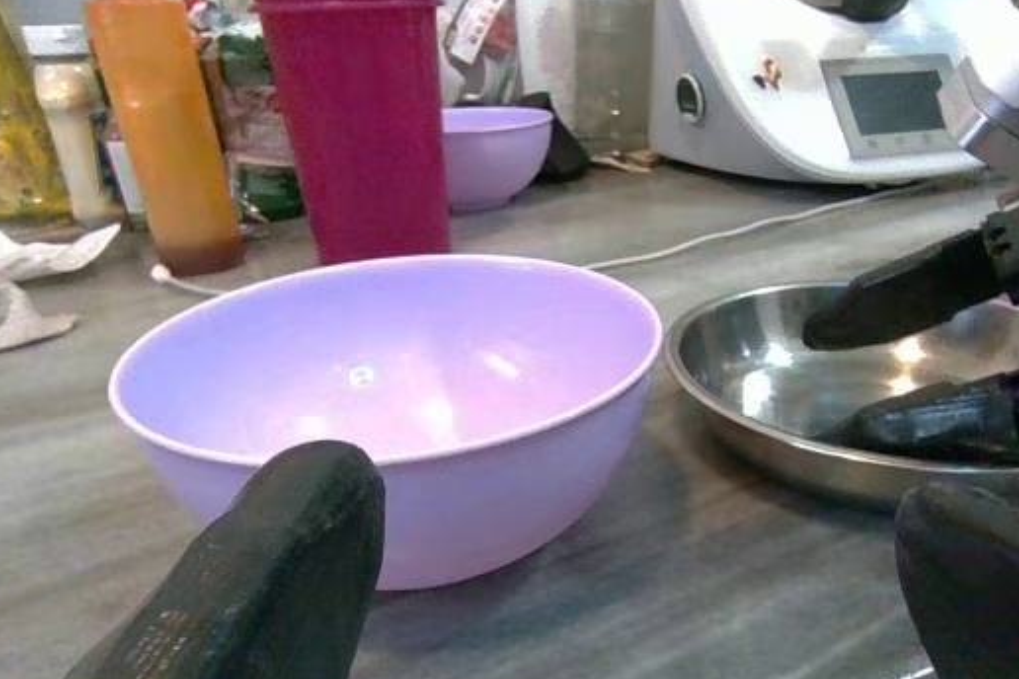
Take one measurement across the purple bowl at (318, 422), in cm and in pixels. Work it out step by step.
Physical span ≈ 12.0 cm
Edges: (121, 422), (638, 422)
Span in the image = 638 − 121 = 517 px
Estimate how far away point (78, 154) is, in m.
0.551
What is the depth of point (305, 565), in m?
0.073
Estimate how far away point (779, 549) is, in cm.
23.0
